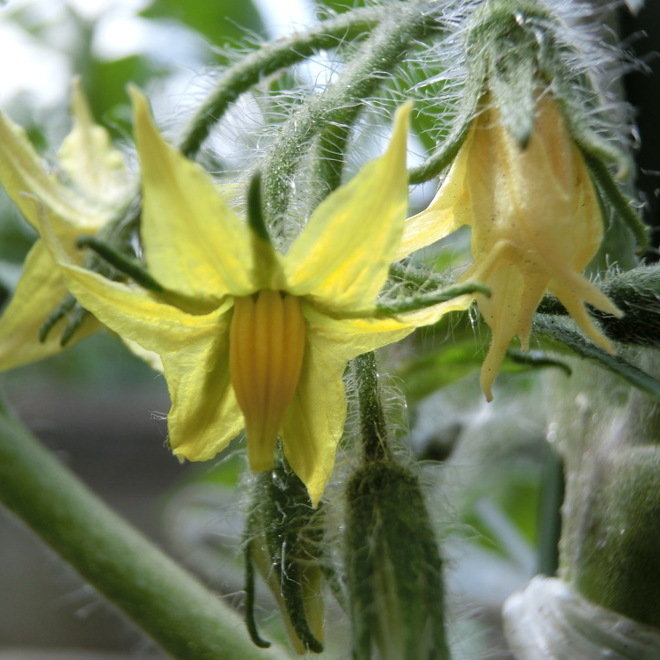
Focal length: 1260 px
Checking: how far is the drooping flower seen at [256, 307] from my camera right now? Give it in m. -> 0.069
Please report the distance between the lens and the yellow stamen cone seen at [265, 365]. Give it in m. -> 0.068
the depth at the pointed yellow petal seen at [187, 221]? Give it in m. -> 0.063
open gripper how much for the pointed yellow petal seen at [187, 221]? Give it in m. -> 0.005
What does the drooping flower seen at [256, 307] measure lengthwise? Give it in m. -> 0.024
